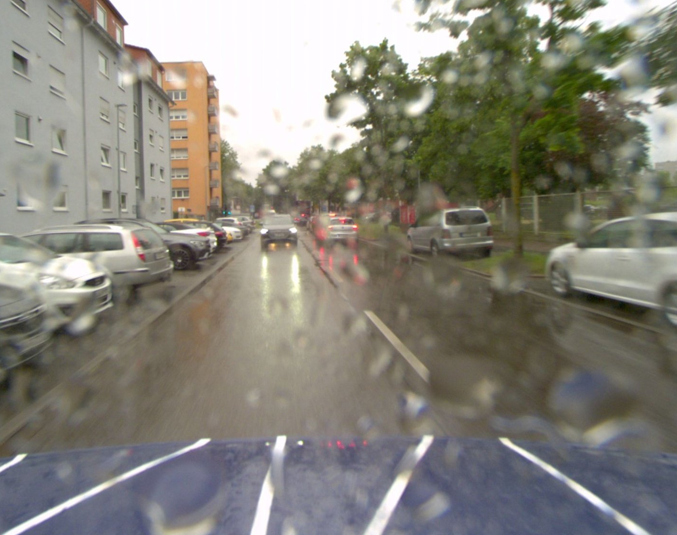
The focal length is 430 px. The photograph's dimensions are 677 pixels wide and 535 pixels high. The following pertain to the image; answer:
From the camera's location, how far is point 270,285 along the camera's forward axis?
10.2 meters

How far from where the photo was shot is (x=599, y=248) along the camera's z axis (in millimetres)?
7158

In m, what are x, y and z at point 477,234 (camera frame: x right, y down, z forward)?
(4.04, -1.07, 13.76)

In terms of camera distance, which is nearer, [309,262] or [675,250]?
[675,250]

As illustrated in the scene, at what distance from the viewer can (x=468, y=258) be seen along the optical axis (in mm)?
15048

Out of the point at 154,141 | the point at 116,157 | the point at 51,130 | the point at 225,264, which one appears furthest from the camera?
the point at 154,141

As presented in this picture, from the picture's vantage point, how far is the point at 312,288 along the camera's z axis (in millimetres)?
9779

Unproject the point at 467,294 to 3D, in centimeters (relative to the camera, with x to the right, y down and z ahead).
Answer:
(375, 74, 1397)

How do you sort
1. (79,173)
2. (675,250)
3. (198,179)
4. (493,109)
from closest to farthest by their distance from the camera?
(675,250), (79,173), (493,109), (198,179)

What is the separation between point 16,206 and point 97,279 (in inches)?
514

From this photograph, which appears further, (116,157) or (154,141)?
(154,141)

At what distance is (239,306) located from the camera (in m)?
8.06

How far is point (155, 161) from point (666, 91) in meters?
32.8

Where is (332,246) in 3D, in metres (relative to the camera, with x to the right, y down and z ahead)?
(-0.50, -1.18, 23.22)

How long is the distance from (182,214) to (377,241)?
34262 mm

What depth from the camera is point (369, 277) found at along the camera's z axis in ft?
37.1

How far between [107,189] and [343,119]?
1451cm

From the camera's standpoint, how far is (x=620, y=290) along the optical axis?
6.78 metres

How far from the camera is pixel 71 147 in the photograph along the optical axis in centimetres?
1954

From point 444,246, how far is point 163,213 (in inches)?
1137

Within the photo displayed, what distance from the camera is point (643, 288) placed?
6.35 meters

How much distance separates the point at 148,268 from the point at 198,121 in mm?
55667

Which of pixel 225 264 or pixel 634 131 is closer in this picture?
pixel 225 264
